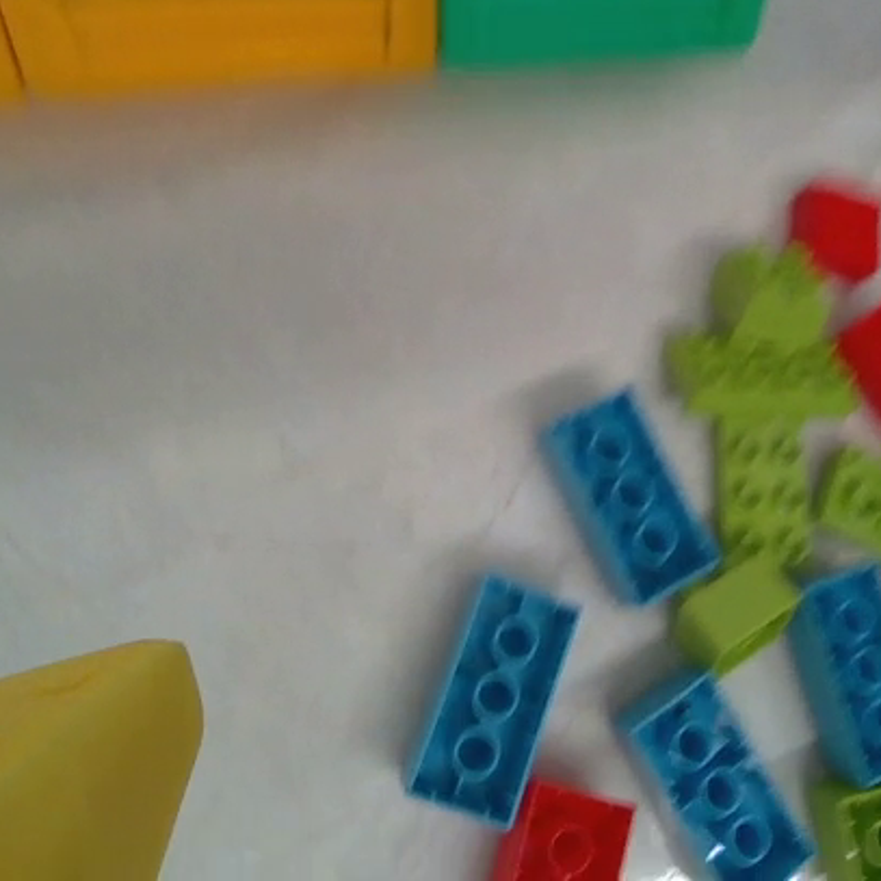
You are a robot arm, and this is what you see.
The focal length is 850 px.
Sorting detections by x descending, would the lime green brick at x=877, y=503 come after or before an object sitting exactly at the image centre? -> Before
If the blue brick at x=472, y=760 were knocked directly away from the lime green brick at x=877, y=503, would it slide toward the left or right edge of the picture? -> Left
